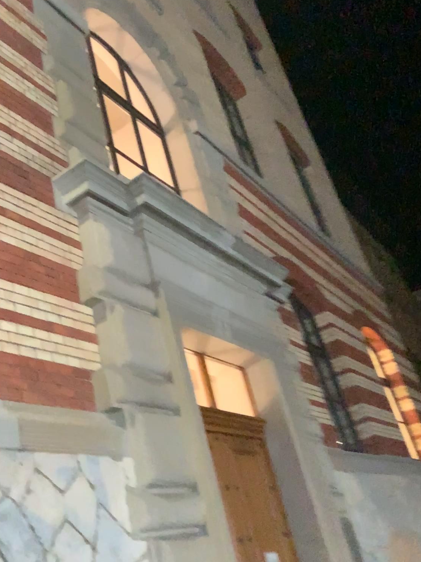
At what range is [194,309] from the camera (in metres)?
4.91

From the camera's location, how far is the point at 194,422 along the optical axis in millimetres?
4319

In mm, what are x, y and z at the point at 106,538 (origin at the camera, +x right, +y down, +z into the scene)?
(-552, 1364, 3241)

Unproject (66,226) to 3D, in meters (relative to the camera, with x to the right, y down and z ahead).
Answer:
(-1.06, -0.40, 4.40)

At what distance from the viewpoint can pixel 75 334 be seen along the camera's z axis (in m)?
3.95

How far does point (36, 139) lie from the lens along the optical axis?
15.2 feet

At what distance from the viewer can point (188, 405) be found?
4.40 metres

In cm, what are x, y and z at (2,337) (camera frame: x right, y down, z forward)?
(-120, 32, 345)

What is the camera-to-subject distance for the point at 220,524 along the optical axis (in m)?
3.93

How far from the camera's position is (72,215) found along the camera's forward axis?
4497 mm

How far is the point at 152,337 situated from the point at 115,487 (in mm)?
1215

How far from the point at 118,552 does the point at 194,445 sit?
3.47 feet

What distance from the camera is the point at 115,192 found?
478 centimetres

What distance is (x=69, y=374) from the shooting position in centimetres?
375
